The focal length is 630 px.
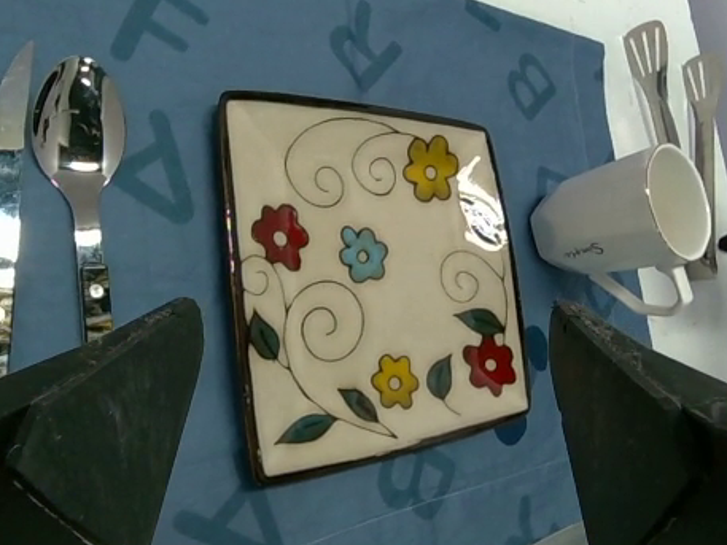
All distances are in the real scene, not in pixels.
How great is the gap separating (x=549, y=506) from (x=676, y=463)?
0.41 meters

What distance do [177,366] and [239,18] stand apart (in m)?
0.29

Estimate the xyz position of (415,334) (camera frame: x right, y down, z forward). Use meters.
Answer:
(0.034, 0.039, 0.401)

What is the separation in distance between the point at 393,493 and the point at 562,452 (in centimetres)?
16.2

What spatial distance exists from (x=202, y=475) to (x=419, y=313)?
0.16 m

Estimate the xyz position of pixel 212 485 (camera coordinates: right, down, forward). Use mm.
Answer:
(-75, 106, 320)

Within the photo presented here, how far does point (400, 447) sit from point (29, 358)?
0.20m

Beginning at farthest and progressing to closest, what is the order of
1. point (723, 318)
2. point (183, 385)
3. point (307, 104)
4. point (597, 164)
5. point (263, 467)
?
1. point (723, 318)
2. point (597, 164)
3. point (307, 104)
4. point (263, 467)
5. point (183, 385)

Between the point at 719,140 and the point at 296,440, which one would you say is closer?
the point at 296,440

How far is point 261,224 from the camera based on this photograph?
34.6cm

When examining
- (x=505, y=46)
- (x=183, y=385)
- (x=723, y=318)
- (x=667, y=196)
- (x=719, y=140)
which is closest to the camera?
(x=183, y=385)

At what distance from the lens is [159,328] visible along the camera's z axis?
0.408 feet

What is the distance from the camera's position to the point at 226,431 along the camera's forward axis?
1.079 feet

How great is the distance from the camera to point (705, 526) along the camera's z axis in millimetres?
76

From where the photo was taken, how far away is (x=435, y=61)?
0.46 m

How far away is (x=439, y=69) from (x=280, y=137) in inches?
6.42

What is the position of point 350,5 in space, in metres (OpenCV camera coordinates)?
(-0.009, -0.183, 0.421)

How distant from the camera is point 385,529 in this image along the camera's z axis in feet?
1.22

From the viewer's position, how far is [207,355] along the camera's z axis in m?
0.33

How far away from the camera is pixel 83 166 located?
0.993 ft

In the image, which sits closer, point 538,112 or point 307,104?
point 307,104

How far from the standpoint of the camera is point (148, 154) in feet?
1.08

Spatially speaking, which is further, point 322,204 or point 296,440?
point 322,204
